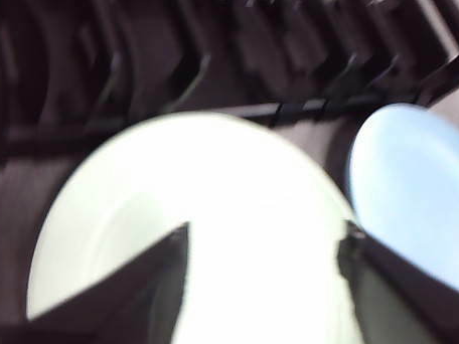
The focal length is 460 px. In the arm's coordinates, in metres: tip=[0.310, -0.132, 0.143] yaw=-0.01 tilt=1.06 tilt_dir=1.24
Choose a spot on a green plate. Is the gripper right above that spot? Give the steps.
Green plate: pixel (200, 235)
Going straight down, the gripper lands at: (134, 336)
Error right in the image: about 0.029 m
Error up in the image: about 0.059 m
Image right, in the arm's axes = (cos(yaw), sin(yaw)) = (cos(-0.01), sin(-0.01)) = (1.000, -0.010)
Image up, in the arm's axes = (-sin(yaw), cos(yaw)) = (0.010, 1.000)
Move = error right * image right + error up * image up = 0.029 * (1.000, -0.010) + 0.059 * (0.010, 1.000) = (0.030, 0.059) m
Goal = tip + move = (0.310, -0.132) + (0.030, 0.059) = (0.340, -0.073) m
Length of the move = sqrt(0.030^2 + 0.059^2) = 0.066 m
Lined up (within 0.02 m)? 0.066 >= 0.02, so no
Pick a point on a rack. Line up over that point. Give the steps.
Rack: pixel (190, 34)
Going straight down, the gripper lands at: (134, 336)
Error right in the image: about -0.017 m (measured parallel to the ground, though from here the point appears right of the landing spot)
Error up in the image: about 0.129 m
Image right, in the arm's axes = (cos(yaw), sin(yaw)) = (cos(-0.01), sin(-0.01)) = (1.000, -0.010)
Image up, in the arm's axes = (-sin(yaw), cos(yaw)) = (0.010, 1.000)
Move = error right * image right + error up * image up = -0.017 * (1.000, -0.010) + 0.129 * (0.010, 1.000) = (-0.016, 0.129) m
Goal = tip + move = (0.310, -0.132) + (-0.016, 0.129) = (0.294, -0.003) m
Length of the move = sqrt((-0.016)^2 + 0.129^2) = 0.130 m
Lined up before moving (within 0.02 m)? 0.130 >= 0.02, so no
